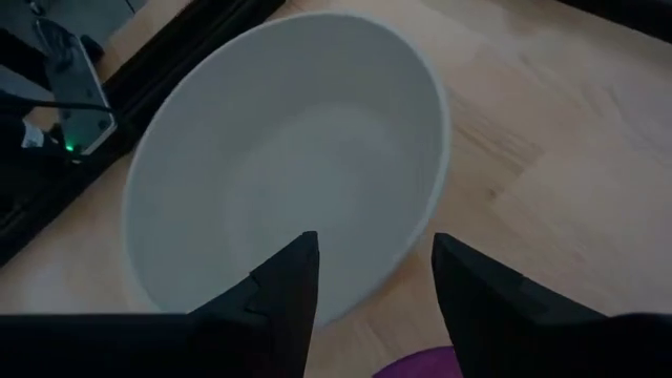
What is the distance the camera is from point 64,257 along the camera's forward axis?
11.30 inches

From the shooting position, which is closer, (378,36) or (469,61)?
(378,36)

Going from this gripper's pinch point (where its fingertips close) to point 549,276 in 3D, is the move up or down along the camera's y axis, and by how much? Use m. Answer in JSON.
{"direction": "down", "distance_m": 0.022}

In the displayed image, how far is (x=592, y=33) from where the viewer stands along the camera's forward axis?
0.197 metres

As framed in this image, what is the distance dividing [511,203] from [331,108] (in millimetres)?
125

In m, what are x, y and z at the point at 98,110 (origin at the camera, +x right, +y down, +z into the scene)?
(-0.214, -0.071, 0.301)

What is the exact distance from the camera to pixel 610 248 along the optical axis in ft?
0.510

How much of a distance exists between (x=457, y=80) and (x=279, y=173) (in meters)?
0.133

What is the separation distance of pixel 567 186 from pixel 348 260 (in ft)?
0.399

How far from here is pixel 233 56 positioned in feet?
0.673

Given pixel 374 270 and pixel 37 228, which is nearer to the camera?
pixel 374 270

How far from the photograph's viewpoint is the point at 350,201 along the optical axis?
21.2cm

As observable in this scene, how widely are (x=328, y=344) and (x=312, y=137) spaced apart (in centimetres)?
13.5

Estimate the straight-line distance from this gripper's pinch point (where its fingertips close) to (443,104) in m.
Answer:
0.073

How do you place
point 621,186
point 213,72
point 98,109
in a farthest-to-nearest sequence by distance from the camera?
point 98,109, point 213,72, point 621,186

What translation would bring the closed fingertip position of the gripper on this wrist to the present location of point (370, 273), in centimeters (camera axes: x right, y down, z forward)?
(0.7, 2.7, 7.8)

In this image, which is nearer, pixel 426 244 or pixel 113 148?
pixel 426 244

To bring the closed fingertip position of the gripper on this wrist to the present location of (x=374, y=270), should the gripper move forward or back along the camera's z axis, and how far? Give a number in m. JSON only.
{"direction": "forward", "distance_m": 0.078}

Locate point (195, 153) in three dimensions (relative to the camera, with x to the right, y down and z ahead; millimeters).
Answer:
(-90, -23, 216)

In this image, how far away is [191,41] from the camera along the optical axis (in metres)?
0.325

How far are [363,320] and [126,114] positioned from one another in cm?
27.1

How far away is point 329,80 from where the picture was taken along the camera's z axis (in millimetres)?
212

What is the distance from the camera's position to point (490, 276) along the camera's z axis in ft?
0.245

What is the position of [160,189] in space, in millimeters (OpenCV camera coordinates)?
(-103, -1, 196)

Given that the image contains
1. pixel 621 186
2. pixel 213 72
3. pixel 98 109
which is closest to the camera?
pixel 621 186

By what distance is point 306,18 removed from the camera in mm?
191

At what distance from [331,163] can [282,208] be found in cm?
4.4
